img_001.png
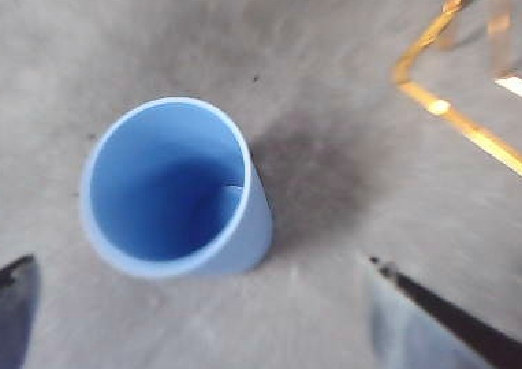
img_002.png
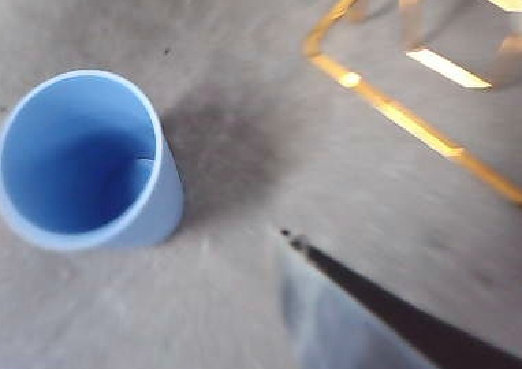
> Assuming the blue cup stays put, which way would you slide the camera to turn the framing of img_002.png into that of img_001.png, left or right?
left
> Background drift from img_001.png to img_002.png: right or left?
left
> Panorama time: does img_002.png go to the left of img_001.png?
no
